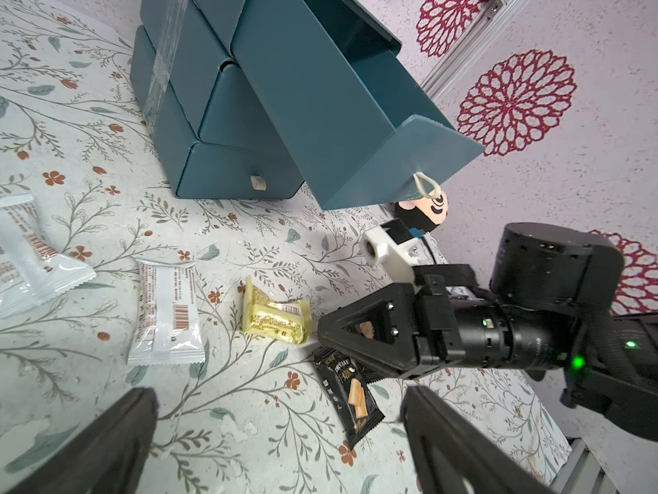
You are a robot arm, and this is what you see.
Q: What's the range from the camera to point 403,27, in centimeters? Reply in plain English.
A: Along the camera's viewing axis, point 403,27 is 64.3 cm out.
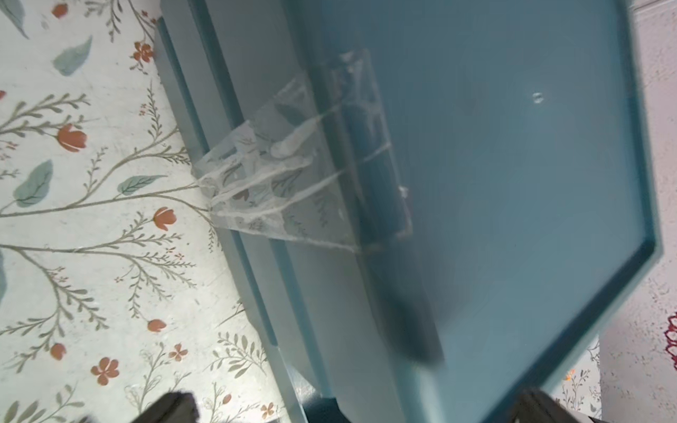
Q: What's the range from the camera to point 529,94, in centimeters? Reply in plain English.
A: Along the camera's viewing axis, point 529,94 is 12.4 cm out.
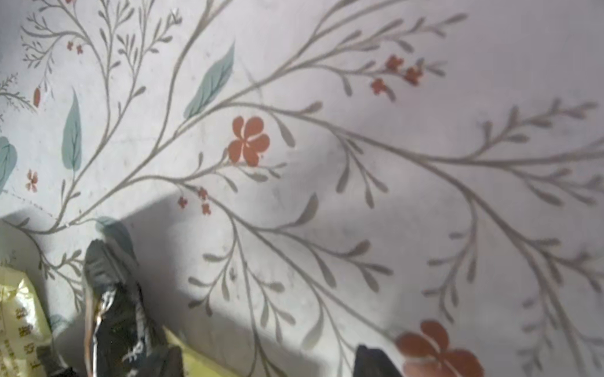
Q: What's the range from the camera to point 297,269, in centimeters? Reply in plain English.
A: Along the camera's viewing axis, point 297,269 is 12.3 cm out.
